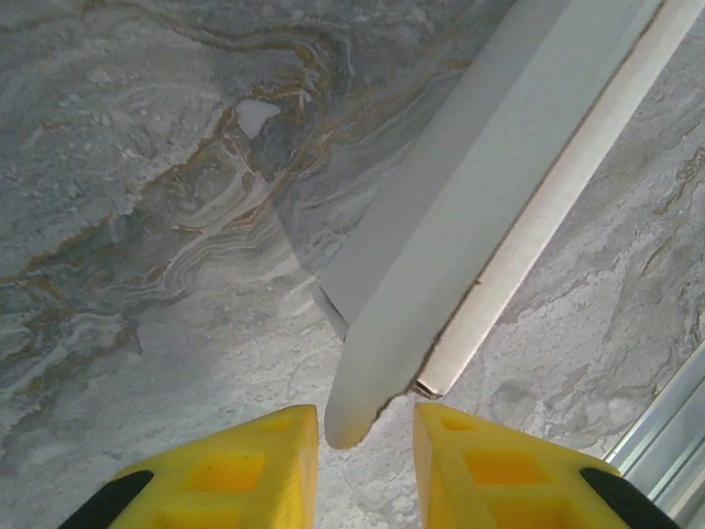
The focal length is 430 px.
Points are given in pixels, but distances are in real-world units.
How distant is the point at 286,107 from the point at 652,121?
21.8cm

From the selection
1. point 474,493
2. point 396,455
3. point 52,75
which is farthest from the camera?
point 396,455

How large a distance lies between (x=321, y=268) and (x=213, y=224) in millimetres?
60

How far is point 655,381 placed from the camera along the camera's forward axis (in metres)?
0.271

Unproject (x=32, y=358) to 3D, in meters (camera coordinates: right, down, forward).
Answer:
(-0.162, 0.046, 0.212)

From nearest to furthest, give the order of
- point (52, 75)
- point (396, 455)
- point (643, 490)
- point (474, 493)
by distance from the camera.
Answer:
point (474, 493) < point (52, 75) < point (396, 455) < point (643, 490)

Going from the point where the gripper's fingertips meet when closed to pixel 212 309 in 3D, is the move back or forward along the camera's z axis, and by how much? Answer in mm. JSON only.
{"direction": "forward", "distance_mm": 132}

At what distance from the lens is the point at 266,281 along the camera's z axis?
22.8 centimetres

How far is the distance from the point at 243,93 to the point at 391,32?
3.36 inches

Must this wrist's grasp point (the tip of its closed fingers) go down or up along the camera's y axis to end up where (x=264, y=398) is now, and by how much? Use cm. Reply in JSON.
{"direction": "down", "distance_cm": 3.7}

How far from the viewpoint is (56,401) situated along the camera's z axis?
0.706ft

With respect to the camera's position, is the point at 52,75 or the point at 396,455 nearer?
the point at 52,75

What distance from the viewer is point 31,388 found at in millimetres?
213

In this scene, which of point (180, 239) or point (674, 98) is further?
point (674, 98)

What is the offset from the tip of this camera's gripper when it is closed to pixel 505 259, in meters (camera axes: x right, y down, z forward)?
(0.033, -0.036, 0.006)

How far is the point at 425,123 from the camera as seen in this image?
237 millimetres

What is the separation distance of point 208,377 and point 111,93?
0.151 meters

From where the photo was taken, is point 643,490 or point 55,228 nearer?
point 55,228

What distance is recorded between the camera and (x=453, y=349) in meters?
0.099

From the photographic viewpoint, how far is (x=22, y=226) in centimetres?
20.8

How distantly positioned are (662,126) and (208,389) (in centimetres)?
30.6

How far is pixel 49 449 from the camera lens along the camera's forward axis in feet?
0.709

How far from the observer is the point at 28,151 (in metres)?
0.206

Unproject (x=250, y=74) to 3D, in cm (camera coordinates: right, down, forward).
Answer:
(-5.5, -9.8, 22.0)

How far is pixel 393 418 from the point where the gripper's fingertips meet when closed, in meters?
0.161

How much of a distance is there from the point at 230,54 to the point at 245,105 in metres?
0.026

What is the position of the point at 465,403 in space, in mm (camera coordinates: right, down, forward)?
(63, 81, 251)
